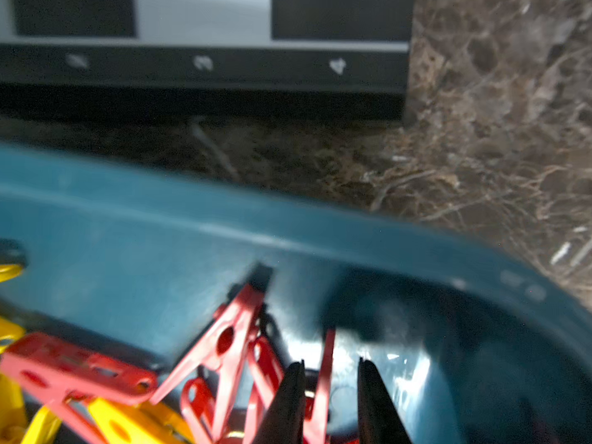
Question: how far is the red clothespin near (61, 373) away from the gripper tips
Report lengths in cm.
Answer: 10.0cm.

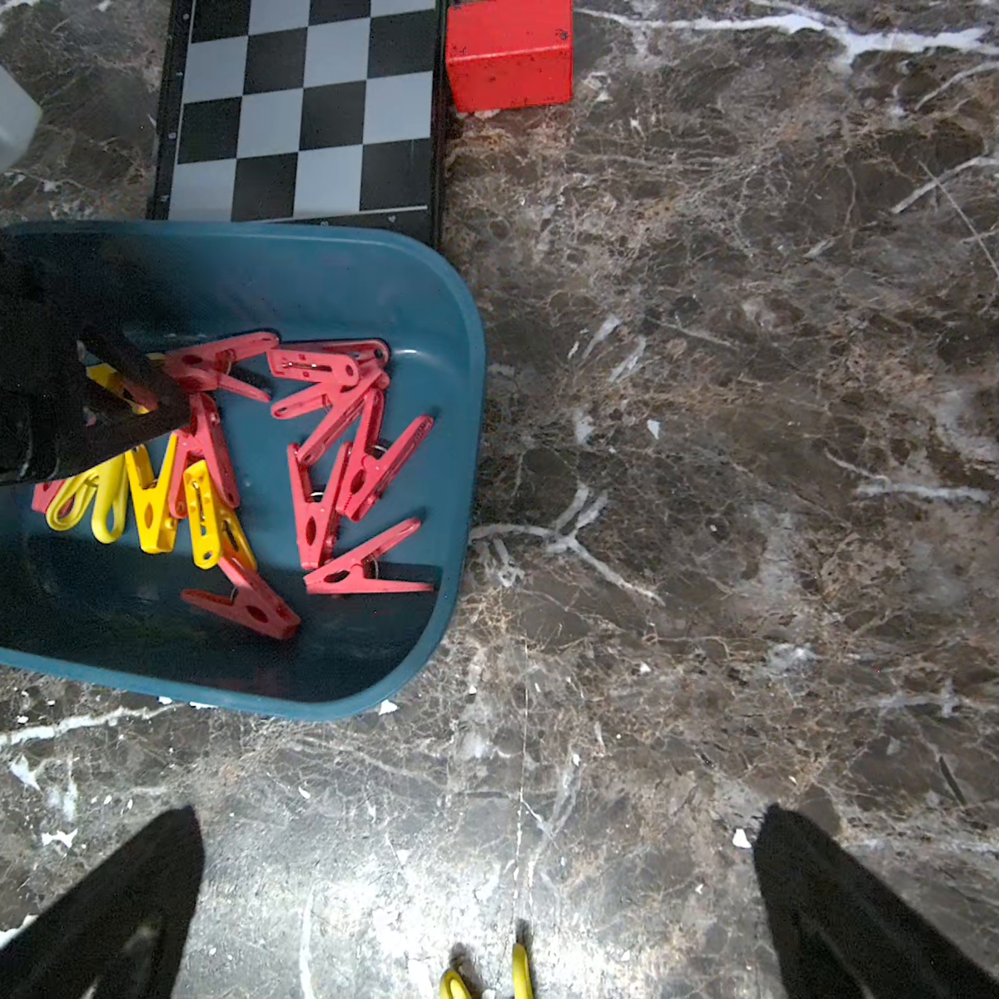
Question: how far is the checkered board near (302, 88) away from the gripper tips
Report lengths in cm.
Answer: 30.8cm.

